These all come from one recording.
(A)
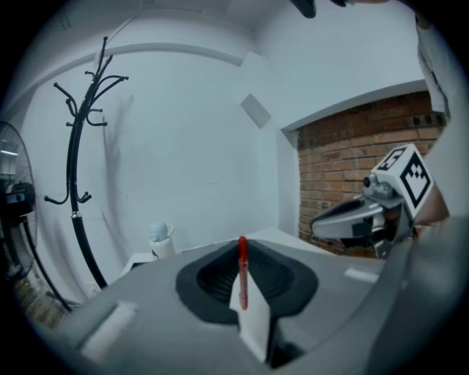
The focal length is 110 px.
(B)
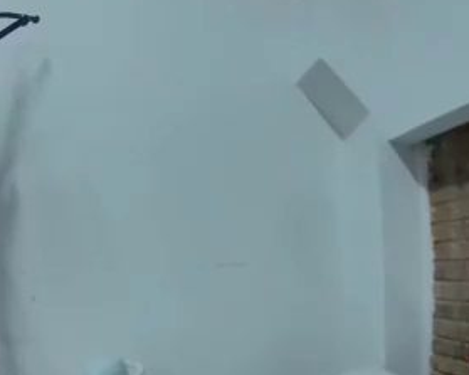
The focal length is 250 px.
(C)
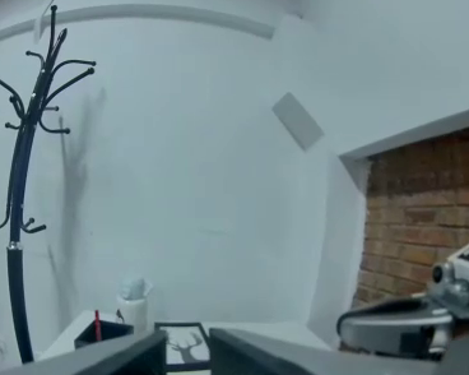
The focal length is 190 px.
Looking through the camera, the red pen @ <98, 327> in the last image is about 0.24 m away.
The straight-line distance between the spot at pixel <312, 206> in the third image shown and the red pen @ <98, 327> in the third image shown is 0.81 m.
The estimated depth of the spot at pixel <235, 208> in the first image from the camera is 0.70 m.
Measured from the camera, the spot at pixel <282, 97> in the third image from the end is 0.60 m away.
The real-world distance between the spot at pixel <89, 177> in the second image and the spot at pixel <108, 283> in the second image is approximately 0.25 m.
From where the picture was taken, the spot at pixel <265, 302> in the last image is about 0.73 m away.
